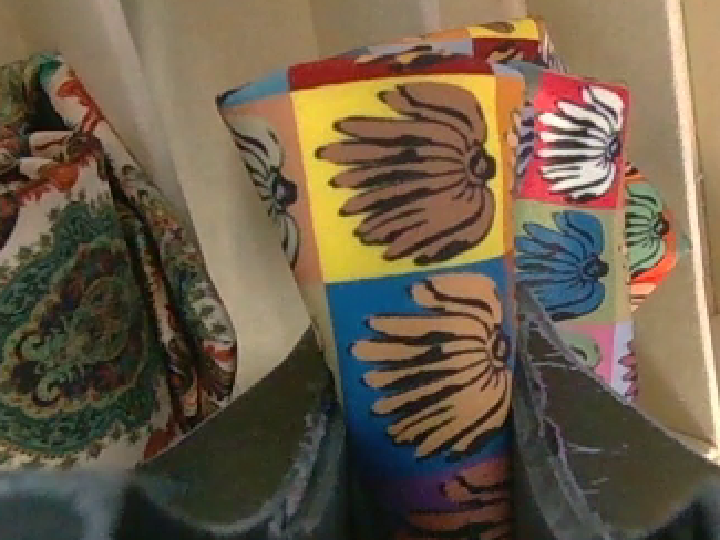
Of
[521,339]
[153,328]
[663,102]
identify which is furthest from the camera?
[663,102]

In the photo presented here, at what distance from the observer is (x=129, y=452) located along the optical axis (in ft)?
0.404

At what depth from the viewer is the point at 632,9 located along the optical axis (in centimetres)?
19.9

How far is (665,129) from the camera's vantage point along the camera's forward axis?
204mm

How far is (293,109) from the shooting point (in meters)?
0.096

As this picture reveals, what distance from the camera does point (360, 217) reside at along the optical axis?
98mm

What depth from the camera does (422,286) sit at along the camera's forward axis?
98 mm

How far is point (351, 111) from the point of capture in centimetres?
9.6

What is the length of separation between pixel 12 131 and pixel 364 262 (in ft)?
0.283

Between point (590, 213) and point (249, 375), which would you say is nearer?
point (590, 213)

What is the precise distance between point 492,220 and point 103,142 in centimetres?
7.0

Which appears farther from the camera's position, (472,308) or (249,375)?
(249,375)

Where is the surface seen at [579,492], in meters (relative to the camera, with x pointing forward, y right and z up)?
(0.073, 0.017, -0.017)

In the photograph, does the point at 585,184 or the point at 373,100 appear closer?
the point at 373,100

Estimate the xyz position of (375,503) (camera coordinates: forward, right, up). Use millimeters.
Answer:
(94, 2, -22)

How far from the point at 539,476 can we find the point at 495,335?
25 mm

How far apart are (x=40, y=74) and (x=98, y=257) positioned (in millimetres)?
46

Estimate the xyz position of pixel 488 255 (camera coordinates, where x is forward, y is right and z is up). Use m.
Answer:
(0.099, 0.014, 0.002)

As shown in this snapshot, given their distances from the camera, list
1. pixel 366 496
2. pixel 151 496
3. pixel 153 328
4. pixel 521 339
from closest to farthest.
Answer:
pixel 151 496, pixel 366 496, pixel 521 339, pixel 153 328

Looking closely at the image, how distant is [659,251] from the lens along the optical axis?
0.578 ft

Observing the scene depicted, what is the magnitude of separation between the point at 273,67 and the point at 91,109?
57mm

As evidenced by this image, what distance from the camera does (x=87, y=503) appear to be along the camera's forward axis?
35 mm

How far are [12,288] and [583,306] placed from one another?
8.5cm
